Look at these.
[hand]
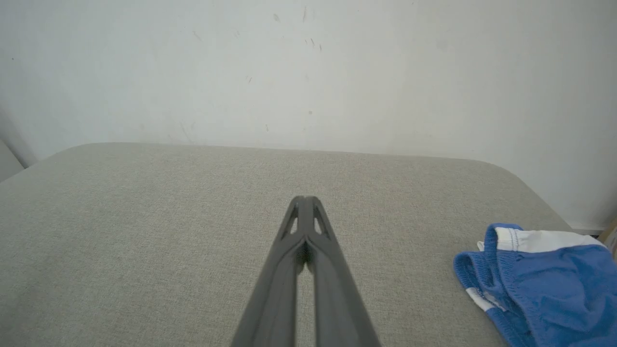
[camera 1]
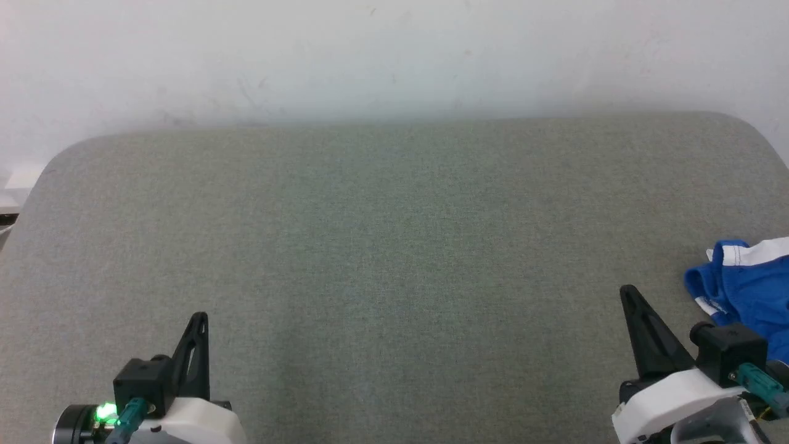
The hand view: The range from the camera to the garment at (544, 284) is 20.5 centimetres.
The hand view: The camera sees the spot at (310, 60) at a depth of 55.0 centimetres.
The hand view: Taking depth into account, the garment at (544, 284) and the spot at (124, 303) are 40.8 centimetres apart.
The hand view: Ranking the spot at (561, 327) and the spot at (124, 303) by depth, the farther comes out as the spot at (124, 303).
